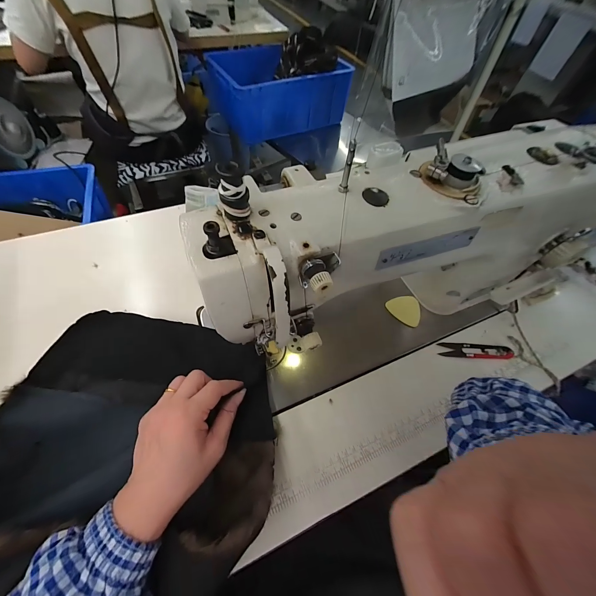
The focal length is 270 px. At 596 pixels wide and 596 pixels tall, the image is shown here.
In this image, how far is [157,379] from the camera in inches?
12.89

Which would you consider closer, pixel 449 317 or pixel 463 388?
pixel 463 388

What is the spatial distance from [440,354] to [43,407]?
0.48 metres

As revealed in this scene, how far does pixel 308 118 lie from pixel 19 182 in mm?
1058

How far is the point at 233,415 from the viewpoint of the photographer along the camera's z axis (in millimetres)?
292

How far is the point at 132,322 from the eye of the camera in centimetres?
35.5

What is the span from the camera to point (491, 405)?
19.3 centimetres

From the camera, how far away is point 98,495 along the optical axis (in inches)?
10.11

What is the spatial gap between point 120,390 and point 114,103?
0.94 meters

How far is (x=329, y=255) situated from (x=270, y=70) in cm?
142.7

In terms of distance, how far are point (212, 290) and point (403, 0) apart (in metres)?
0.57

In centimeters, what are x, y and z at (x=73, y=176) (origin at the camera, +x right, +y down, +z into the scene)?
(-70.1, -38.1, 84.7)

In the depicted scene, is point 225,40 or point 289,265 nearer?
point 289,265

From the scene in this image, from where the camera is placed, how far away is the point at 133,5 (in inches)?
27.95

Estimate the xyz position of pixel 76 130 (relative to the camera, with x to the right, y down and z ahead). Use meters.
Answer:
(-1.041, -0.786, 1.272)

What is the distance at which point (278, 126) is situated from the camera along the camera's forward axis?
1.15 metres

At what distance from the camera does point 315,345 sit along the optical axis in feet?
0.81

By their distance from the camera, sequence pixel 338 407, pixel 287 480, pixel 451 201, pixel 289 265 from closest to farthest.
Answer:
pixel 289 265 < pixel 451 201 < pixel 287 480 < pixel 338 407

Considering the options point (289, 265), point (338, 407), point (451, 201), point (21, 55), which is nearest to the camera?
point (289, 265)

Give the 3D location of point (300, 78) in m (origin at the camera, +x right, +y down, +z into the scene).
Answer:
(0.009, -0.853, 1.052)

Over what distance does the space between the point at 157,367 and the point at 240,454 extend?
14.7 centimetres

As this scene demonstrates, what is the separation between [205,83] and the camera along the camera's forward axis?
4.565ft

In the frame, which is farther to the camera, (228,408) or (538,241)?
(538,241)
